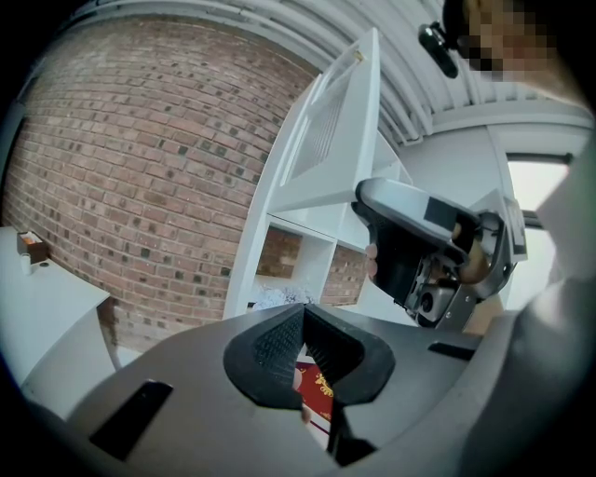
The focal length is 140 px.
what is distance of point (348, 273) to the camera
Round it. Around 105 cm.
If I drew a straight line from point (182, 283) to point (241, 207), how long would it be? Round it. approx 45 cm
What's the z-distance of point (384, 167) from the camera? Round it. It's 83 cm away.
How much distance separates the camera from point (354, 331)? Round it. Close to 6 cm.
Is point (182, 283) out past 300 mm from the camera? yep
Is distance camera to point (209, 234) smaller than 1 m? yep
